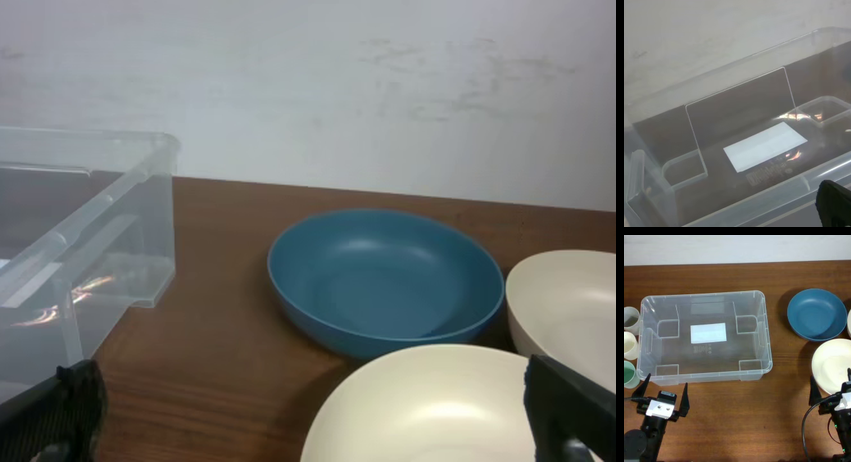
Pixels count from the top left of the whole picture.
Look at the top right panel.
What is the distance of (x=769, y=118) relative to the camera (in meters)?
0.432

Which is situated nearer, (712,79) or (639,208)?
(639,208)

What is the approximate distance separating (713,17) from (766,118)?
0.980ft

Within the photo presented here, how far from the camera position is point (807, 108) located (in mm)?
443

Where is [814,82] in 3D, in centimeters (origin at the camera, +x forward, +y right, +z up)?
(44.0, 14.7, 6.0)

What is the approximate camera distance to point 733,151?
381 millimetres

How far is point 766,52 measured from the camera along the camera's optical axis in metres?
0.381

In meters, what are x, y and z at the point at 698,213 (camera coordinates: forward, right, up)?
(0.293, -0.054, -0.137)

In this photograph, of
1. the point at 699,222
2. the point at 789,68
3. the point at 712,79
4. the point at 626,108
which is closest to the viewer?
the point at 699,222

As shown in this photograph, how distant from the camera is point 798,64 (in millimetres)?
410

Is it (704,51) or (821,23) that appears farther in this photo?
(821,23)

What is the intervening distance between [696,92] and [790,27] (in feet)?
1.280

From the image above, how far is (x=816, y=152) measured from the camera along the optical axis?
339mm

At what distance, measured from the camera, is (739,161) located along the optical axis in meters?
0.358

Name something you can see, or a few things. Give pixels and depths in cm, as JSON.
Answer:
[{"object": "container", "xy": [794, 115], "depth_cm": 43.3}]

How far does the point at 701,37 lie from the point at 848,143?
41.1 cm

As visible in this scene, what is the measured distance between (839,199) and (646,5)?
0.552 m

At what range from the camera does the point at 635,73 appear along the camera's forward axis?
21.30 inches
